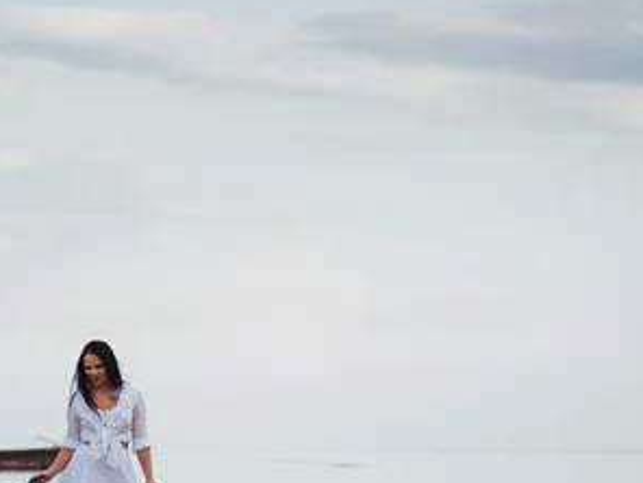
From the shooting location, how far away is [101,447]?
11.5m

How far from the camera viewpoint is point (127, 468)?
11.7 metres

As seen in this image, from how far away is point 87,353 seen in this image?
451 inches

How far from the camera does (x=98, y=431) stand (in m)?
11.6
